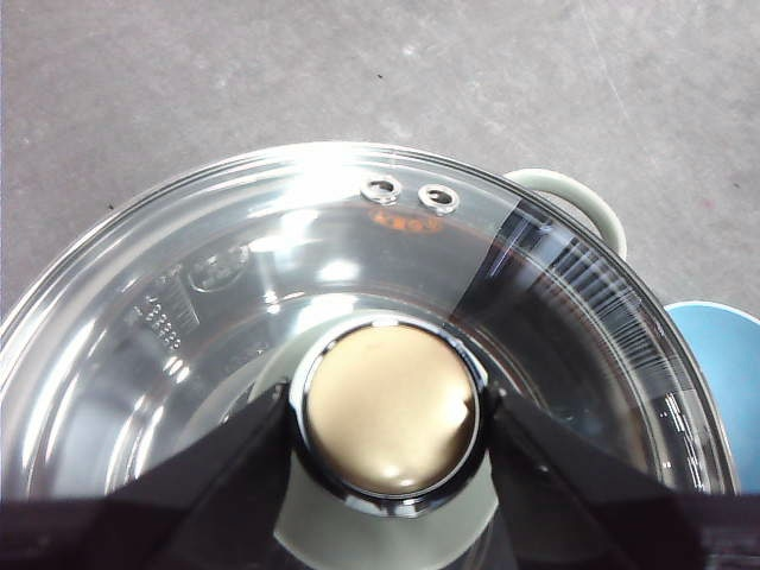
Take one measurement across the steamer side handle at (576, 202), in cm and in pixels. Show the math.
Actual span ≈ 5.3 cm
Edges: (528, 169), (625, 237)
Span in the image = √((625 - 528)² + (237 - 169)²) = 118 px
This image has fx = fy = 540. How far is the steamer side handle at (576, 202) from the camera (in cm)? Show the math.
Depth = focal length × actual span / span in the image = 540 × 5.3 / 118 = 24.3 cm
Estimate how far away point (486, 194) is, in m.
0.227
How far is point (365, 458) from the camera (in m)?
0.104
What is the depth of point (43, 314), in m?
0.182
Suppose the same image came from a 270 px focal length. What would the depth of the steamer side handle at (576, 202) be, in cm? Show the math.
Depth = focal length × actual span / span in the image = 270 × 5.3 / 118 = 12.1 cm
